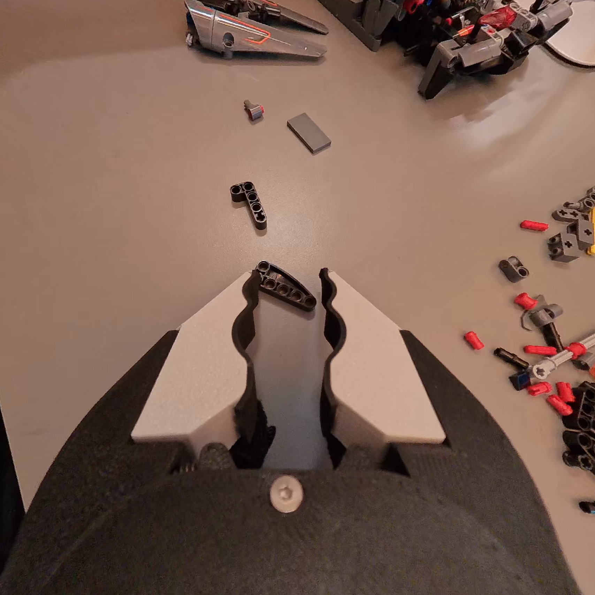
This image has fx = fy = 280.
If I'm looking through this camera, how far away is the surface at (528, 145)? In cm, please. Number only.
21.3

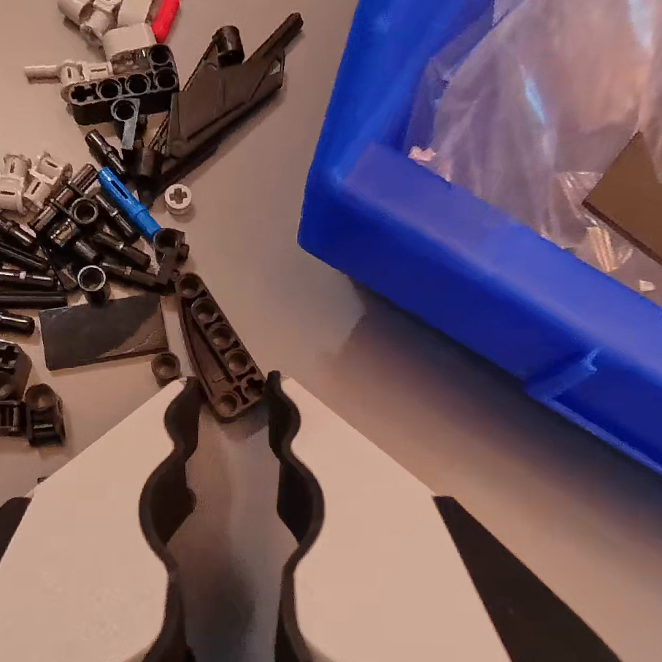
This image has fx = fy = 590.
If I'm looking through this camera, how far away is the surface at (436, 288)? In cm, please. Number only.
13.0

